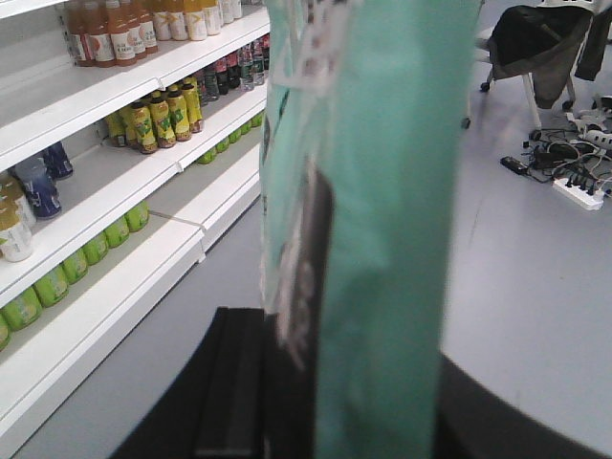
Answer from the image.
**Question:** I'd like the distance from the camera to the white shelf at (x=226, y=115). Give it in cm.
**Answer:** ~188 cm

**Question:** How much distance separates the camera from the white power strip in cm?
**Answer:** ~200 cm

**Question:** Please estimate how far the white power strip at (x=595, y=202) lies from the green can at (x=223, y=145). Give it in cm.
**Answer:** ~160 cm

